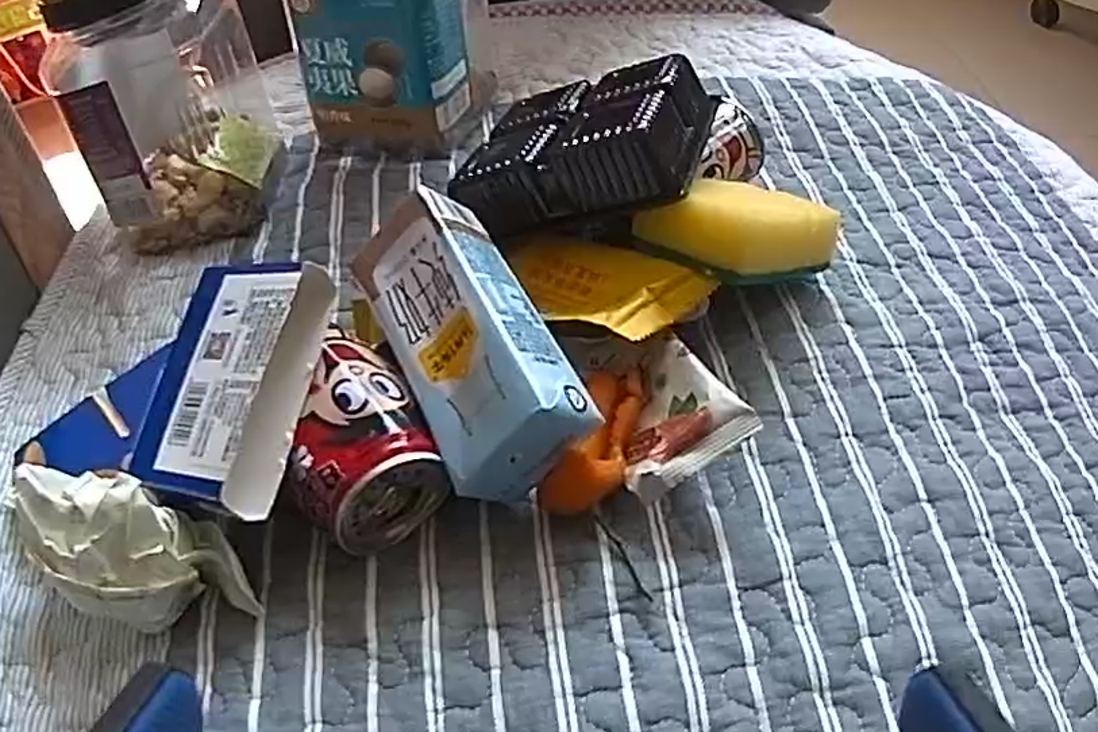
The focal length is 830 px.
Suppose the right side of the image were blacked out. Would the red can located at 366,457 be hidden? No
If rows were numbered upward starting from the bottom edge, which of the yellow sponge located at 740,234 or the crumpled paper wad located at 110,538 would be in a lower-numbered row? The crumpled paper wad
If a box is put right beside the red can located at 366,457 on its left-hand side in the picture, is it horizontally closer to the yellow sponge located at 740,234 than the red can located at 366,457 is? No
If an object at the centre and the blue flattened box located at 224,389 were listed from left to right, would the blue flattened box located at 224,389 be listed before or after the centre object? Before
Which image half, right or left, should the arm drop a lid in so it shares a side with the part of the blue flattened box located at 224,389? Left
